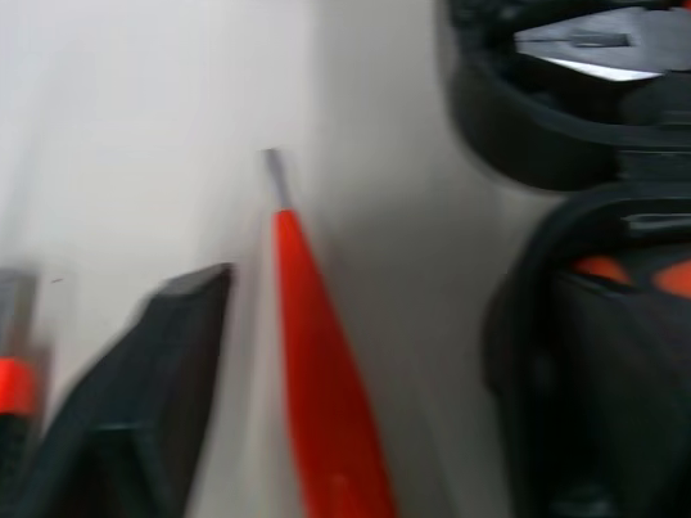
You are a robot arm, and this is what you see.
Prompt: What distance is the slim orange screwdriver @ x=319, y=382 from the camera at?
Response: 0.101 meters

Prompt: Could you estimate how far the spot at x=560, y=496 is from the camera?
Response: 0.083 meters

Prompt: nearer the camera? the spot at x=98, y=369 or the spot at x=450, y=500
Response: the spot at x=98, y=369

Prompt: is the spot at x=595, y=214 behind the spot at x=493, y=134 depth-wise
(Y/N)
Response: N

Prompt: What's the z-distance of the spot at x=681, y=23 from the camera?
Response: 0.129 meters

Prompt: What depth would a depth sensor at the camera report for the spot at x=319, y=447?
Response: 0.097 meters

